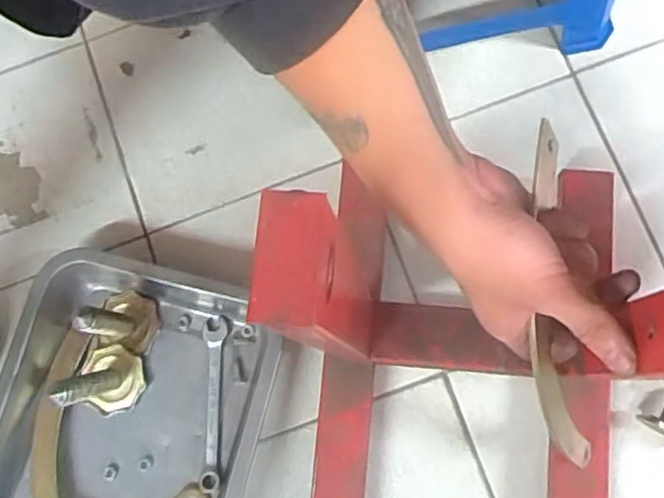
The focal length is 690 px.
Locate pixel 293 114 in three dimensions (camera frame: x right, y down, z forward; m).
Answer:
(-0.034, -0.121, 0.619)

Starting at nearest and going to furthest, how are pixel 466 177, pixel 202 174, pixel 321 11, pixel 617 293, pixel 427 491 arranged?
pixel 321 11 → pixel 466 177 → pixel 617 293 → pixel 427 491 → pixel 202 174

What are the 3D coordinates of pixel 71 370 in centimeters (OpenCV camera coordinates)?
(-22.7, 10.5, 60.2)

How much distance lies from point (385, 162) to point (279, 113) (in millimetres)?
331

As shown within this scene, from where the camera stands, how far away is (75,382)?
20.44 inches

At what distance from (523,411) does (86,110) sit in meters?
0.476

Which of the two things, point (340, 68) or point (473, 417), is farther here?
point (473, 417)

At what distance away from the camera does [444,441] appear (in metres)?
0.565

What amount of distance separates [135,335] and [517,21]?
0.419 meters

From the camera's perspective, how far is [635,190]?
1.897 feet

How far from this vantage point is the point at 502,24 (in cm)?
56.5

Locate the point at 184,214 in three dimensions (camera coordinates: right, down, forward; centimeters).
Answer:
(-13.3, -3.1, 62.0)

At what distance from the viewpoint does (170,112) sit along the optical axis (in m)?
0.637

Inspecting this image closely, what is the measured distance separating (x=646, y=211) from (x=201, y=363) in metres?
0.397

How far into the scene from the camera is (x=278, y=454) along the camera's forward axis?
57.5 cm

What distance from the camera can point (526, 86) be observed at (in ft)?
1.995

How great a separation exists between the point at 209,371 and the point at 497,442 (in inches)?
9.67

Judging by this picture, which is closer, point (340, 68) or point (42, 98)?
point (340, 68)

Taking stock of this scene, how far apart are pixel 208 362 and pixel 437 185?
33.1 centimetres

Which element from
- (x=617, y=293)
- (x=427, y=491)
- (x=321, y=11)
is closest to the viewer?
(x=321, y=11)

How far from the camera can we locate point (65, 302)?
60.0 cm

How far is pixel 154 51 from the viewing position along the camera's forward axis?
0.648 m

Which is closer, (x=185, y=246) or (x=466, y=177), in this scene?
(x=466, y=177)
